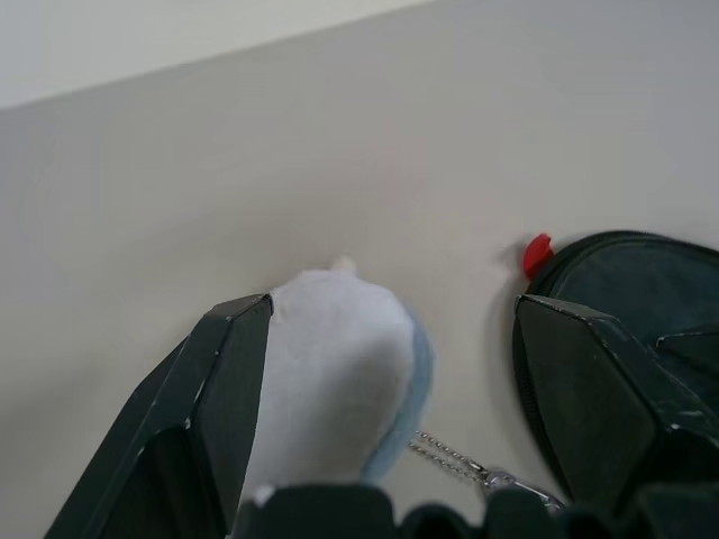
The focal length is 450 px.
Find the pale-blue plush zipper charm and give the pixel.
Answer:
(338, 372)

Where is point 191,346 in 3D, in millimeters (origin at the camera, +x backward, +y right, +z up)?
(-71, -27, -12)

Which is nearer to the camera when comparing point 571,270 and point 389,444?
point 389,444

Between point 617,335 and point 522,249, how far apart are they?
143mm

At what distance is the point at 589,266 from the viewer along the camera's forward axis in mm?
194

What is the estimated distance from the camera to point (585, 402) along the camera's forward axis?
0.072 meters

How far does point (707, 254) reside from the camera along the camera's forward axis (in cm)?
20.6

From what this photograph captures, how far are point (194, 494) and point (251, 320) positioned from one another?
0.032 m

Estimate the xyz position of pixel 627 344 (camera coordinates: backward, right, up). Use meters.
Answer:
(-0.071, 0.043, -0.012)

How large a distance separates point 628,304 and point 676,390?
0.142 metres

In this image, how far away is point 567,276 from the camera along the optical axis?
0.625 ft

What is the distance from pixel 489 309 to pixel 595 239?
0.227ft

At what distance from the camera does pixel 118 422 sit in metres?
0.061

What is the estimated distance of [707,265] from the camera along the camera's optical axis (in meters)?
0.201

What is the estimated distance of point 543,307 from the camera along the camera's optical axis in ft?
0.300

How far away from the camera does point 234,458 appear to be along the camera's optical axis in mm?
73

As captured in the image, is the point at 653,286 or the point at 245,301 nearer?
the point at 245,301

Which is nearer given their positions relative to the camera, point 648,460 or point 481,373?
point 648,460
